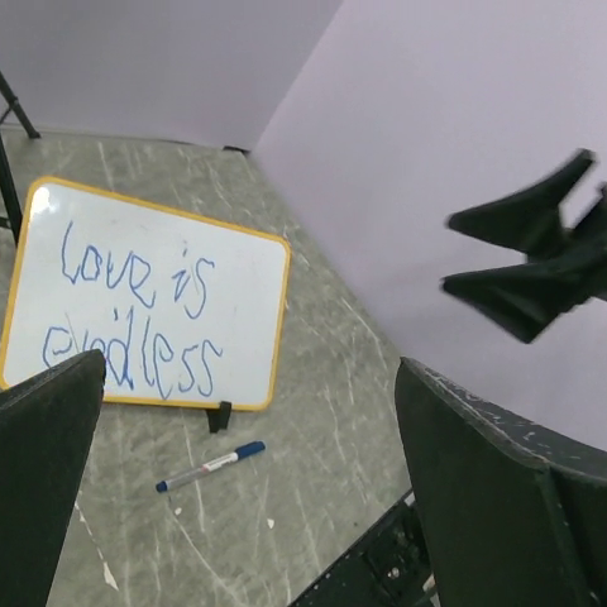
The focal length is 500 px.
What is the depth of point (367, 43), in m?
0.861
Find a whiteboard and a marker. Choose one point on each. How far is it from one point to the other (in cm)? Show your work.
Whiteboard: at (175, 291), depth: about 54.1 cm
Marker: at (253, 448), depth: about 57.7 cm
Gap in the image plane: about 20.0 cm
Depth gap = 57.7 - 54.1 = 3.6 cm
Total distance = sqrt(gap in the image plane^2 + depth gap^2) = sqrt(20.0^2 + 3.6^2) = 20.3 cm
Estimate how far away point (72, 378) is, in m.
0.124
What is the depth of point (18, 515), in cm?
9.9
